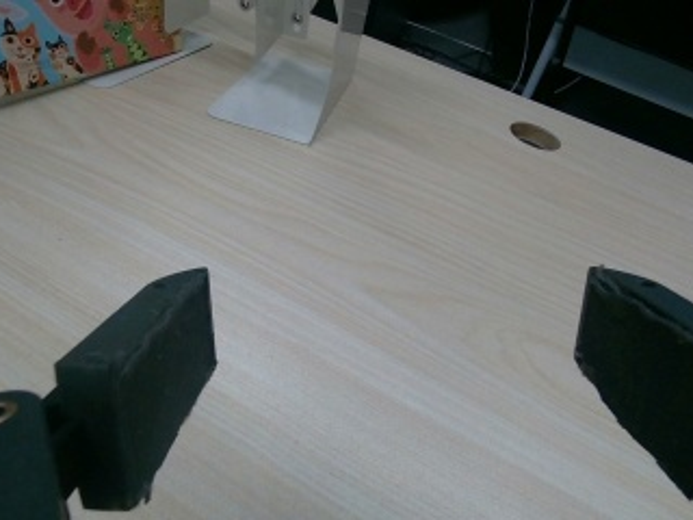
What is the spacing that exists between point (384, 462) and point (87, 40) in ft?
1.15

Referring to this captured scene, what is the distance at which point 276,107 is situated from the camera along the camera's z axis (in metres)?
0.38

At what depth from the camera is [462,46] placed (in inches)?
85.61

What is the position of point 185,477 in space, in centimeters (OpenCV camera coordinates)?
(-5.9, 8.0, 17.3)

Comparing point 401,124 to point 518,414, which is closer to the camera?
point 518,414

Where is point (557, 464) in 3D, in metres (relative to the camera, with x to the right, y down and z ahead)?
(0.093, 0.090, 0.205)

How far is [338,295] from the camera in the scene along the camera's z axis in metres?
0.25

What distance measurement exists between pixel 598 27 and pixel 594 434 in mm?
935

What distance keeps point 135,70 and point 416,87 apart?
256mm

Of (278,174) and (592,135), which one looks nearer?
(278,174)

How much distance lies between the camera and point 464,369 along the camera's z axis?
23.2 centimetres

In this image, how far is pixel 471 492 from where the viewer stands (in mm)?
189

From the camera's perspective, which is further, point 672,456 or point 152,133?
point 152,133

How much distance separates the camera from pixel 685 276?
325 millimetres

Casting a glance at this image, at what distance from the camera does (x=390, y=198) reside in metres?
0.32

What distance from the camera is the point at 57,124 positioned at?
1.021 ft

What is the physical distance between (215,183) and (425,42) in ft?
7.34

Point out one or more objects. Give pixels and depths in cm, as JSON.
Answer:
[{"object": "grey metal stand", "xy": [286, 74], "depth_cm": 42.7}, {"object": "picture book", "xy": [16, 50], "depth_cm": 30.6}]
